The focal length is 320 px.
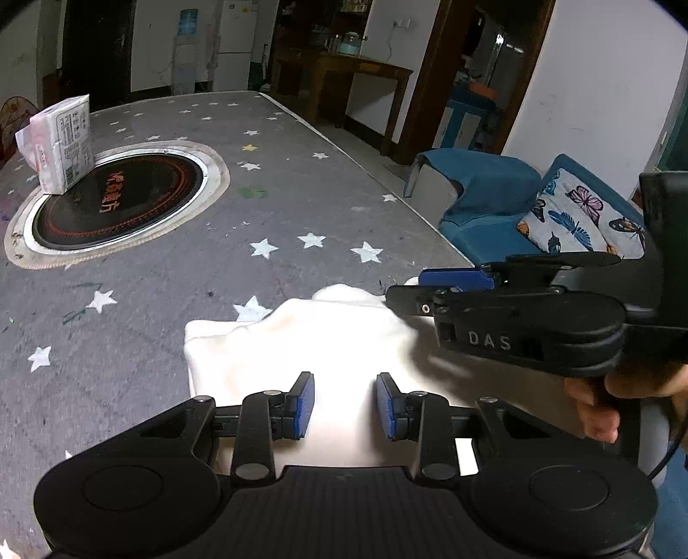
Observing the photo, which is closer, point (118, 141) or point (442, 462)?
point (442, 462)

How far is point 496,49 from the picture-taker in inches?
93.90

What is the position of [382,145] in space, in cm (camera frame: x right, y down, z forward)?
(29.3, -129.1, 240.7)

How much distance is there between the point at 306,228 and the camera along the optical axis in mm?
300

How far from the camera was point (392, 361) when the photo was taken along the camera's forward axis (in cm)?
17.9

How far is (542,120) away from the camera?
50.37 inches

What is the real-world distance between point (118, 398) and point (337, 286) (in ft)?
0.549

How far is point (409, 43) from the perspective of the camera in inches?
70.56

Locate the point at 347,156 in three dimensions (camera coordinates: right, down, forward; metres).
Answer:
(0.001, -0.228, 0.462)

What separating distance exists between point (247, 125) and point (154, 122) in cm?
21.0

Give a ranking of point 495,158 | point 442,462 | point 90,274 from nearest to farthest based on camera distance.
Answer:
point 442,462 < point 90,274 < point 495,158

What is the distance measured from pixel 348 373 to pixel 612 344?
0.416 feet

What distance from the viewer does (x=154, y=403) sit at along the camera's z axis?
0.504 feet

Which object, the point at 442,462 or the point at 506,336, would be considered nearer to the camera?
the point at 442,462

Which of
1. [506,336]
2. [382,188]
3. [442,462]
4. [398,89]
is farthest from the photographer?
[398,89]

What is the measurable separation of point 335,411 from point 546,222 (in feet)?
4.360

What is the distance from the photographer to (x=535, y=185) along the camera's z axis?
1207 mm

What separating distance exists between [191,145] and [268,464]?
496 millimetres

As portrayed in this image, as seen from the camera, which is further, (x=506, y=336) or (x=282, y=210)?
(x=282, y=210)

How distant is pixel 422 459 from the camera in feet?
0.214

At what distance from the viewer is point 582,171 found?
1.097 metres

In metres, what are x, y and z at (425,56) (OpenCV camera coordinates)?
(0.571, -1.772, 1.742)

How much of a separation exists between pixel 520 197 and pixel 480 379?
52.06 inches
